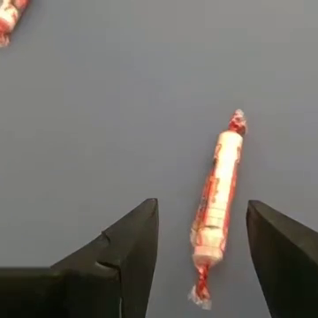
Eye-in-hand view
Query: Estimate the left/right move needed to align the gripper with the stick @ x=213, y=199.
Result: 0.5 cm right
Query: How far in front of the tool tip does the stick @ x=213, y=199 sit along the gripper's axis, ignoring sideways offset?
Result: 2.0 cm
